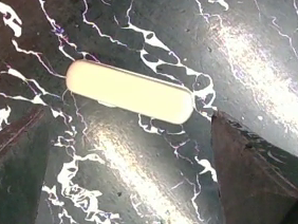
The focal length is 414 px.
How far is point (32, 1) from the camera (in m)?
0.375
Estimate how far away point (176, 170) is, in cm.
36.9
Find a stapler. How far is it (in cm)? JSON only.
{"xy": [130, 91], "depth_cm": 32.2}
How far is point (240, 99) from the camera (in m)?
0.366
